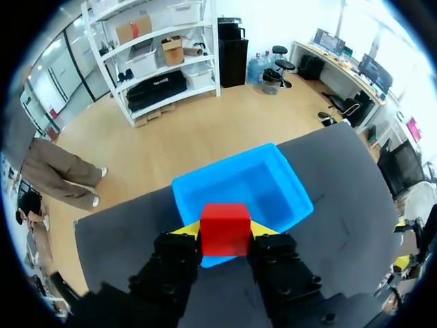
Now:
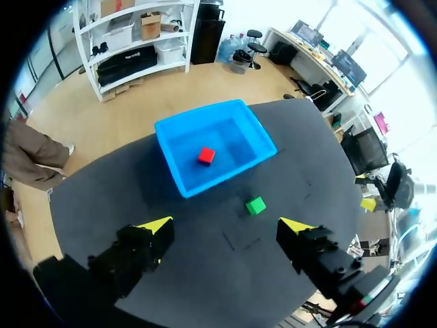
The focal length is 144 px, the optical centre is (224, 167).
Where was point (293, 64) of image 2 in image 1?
[323, 78]
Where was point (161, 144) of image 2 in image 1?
[178, 206]
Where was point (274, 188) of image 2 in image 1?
[307, 244]
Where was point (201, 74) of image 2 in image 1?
[233, 98]
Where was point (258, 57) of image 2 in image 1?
[287, 74]
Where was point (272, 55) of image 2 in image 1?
[301, 70]
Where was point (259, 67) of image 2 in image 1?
[290, 85]
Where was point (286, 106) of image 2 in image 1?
[324, 137]
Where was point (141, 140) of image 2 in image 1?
[162, 189]
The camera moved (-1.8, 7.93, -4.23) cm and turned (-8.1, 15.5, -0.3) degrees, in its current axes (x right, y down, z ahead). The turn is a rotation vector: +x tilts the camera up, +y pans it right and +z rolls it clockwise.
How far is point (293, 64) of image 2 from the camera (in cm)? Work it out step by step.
Match in image 1: (323, 78)
Lens distortion: too large to triangulate
Depth by eye ≈ 210.1 cm
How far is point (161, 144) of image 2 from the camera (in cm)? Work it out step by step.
Match in image 1: (178, 206)
Lens distortion: too large to triangulate
Depth by eye ≈ 24.9 cm
